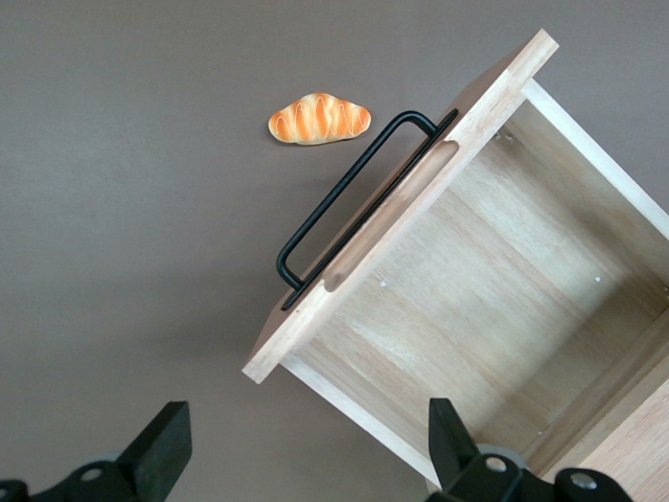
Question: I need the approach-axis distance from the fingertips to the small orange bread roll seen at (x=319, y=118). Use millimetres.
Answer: 375

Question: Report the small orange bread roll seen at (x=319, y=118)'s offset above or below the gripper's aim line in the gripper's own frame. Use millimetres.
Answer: 165 up

